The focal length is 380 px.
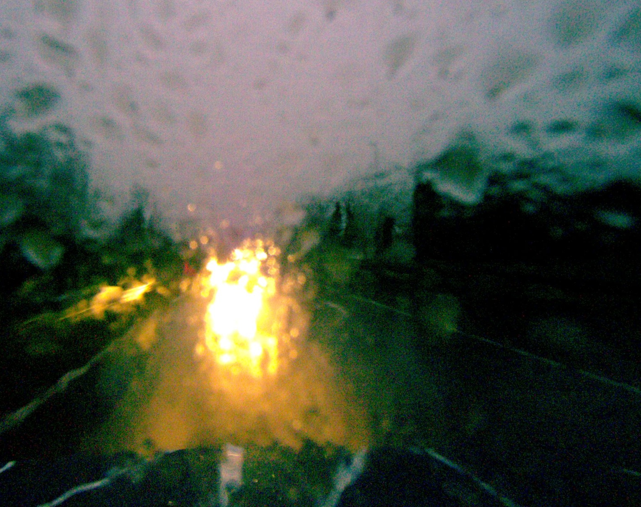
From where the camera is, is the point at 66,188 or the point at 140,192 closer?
the point at 66,188

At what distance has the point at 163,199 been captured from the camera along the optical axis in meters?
73.1

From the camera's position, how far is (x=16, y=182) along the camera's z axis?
30.3ft

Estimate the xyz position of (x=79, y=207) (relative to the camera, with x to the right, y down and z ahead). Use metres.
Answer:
(-7.24, -1.39, 10.04)

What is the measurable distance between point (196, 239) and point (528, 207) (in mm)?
36697

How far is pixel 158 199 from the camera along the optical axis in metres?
73.7

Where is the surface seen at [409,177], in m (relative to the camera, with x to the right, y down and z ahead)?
(11.82, -10.83, 58.84)

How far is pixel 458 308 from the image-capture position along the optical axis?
50.2ft

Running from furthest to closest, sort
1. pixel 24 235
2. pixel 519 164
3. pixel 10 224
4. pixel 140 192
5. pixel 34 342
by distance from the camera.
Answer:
pixel 519 164, pixel 140 192, pixel 24 235, pixel 10 224, pixel 34 342

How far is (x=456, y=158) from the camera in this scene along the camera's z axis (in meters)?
19.9

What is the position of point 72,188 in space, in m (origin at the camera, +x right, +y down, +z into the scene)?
(-7.57, -1.98, 10.16)

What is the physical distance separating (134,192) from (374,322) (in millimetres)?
19215

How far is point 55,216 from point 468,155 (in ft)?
58.3

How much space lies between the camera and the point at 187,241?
45.3 metres

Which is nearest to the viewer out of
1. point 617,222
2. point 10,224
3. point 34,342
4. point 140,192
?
point 34,342

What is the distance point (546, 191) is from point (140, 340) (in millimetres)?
48610

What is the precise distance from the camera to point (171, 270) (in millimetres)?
52552

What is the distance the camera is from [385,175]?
68724 millimetres

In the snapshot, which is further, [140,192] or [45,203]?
[140,192]

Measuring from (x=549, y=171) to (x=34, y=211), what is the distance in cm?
4803

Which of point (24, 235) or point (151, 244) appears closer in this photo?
point (24, 235)

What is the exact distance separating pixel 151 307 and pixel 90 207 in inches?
155

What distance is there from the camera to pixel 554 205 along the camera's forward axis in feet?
151
